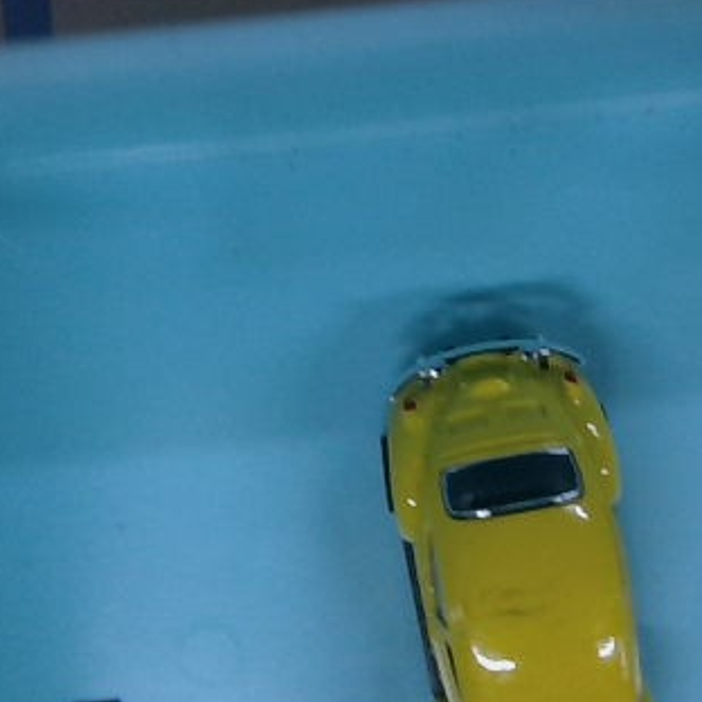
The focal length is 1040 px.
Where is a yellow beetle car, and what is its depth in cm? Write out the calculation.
Pixel: (520, 590)
Endpoints: (416, 611), (626, 569)
Size in the image = √((626 - 416)² + (611 - 569)²) = 214 px
Actual size ≈ 4.2 cm
Depth = focal length × actual size / size in the image = 1040 × 4.2 / 214 = 20.4 cm
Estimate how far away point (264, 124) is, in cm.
21.7
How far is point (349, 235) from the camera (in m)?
0.221
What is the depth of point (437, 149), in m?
0.218
